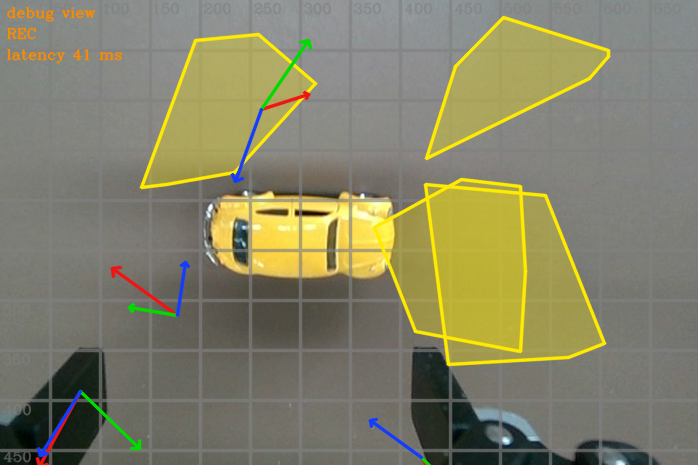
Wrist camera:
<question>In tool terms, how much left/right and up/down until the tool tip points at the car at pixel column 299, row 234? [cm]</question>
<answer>right 1.3 centimeters and up 1.3 centimeters</answer>
